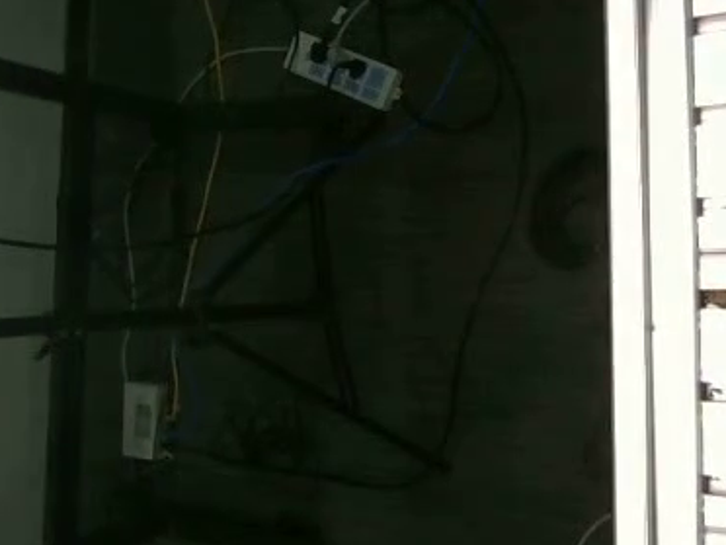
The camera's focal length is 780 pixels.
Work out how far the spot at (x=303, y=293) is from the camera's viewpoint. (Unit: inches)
Around 52.8 in.
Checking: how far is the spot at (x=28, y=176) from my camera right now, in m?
Around 1.479 m.
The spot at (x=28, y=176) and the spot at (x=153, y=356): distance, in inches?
Around 16.3 in.
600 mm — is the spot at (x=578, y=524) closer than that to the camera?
No.
